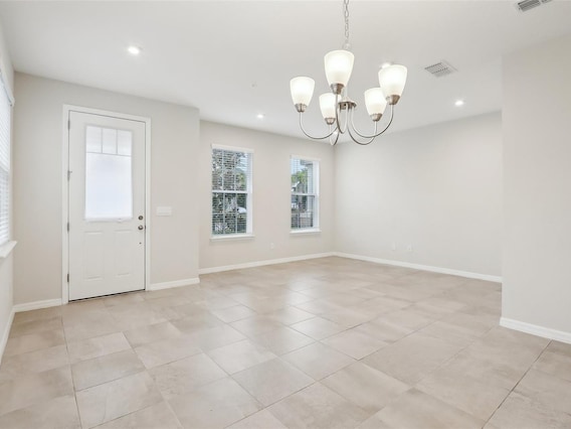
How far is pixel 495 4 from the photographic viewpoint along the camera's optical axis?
2403 millimetres

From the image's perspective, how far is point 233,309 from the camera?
3762 millimetres

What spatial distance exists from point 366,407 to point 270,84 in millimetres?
3559

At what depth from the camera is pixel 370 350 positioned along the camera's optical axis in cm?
267

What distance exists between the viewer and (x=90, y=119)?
4.12m

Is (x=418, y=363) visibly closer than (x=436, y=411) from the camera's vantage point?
No

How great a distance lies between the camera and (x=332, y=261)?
23.1ft

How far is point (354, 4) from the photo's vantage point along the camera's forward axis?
2396 millimetres

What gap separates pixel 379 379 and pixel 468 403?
1.81 ft

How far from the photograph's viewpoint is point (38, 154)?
3.79 metres

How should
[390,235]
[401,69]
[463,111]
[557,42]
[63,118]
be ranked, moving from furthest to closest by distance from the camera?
[390,235] → [463,111] → [63,118] → [557,42] → [401,69]

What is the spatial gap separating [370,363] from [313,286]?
239 cm

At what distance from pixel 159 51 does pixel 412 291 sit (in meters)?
4.37

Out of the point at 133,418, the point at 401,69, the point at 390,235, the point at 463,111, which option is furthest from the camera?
the point at 390,235

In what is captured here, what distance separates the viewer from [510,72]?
10.3 feet

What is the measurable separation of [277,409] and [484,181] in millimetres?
5075

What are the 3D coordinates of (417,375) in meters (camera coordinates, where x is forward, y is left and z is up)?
(2.29, -0.96, -1.17)

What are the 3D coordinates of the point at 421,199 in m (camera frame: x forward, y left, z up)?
(6.11, -2.65, 0.28)

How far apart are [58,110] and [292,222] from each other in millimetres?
4629

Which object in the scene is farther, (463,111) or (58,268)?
(463,111)

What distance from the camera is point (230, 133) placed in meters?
6.05

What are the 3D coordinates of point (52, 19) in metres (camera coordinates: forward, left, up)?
(2.68, 1.95, 1.63)

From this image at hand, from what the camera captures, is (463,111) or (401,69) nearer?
(401,69)
